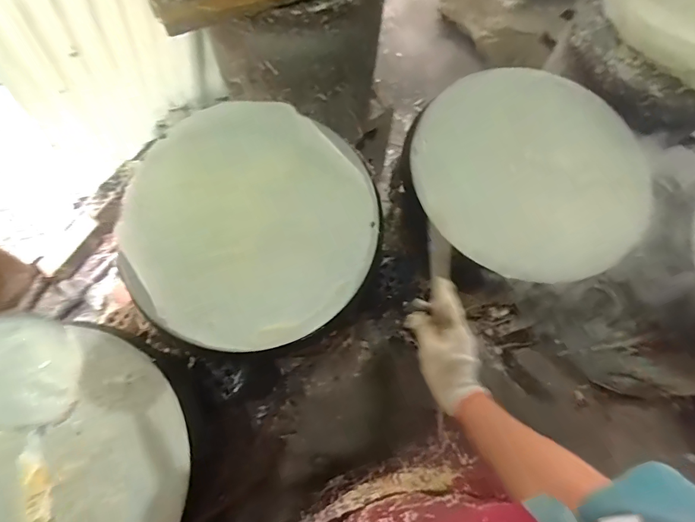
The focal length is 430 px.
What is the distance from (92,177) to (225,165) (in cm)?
131.3

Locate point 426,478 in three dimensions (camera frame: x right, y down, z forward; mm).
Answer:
(105, 287, 562)

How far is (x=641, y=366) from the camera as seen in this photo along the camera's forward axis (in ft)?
2.92

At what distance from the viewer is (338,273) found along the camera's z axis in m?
0.65

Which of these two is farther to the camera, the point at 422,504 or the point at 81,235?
the point at 81,235

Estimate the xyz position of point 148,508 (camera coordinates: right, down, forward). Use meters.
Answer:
(-0.258, 0.320, 0.551)

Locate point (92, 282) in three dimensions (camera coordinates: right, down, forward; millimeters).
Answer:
(-877, 73, 1462)

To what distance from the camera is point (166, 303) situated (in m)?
0.61

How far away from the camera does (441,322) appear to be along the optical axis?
580 mm

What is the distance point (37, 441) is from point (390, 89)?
1.72 meters

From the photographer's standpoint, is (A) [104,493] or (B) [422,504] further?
(A) [104,493]

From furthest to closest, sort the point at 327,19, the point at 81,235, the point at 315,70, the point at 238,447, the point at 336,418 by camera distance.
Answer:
the point at 81,235
the point at 336,418
the point at 238,447
the point at 315,70
the point at 327,19

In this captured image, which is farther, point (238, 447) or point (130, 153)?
point (130, 153)

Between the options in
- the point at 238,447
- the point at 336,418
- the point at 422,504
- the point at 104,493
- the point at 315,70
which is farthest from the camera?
the point at 336,418

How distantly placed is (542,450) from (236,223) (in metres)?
0.50

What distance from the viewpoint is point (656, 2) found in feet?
2.28

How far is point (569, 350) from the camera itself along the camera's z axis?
3.532 feet

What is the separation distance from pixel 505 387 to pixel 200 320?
106.4 cm

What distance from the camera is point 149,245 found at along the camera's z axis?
0.62 m

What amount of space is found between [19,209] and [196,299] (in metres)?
1.34

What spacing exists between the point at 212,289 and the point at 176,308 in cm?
5.6

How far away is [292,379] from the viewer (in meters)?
1.33

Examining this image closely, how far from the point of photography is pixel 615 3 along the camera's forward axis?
746 millimetres
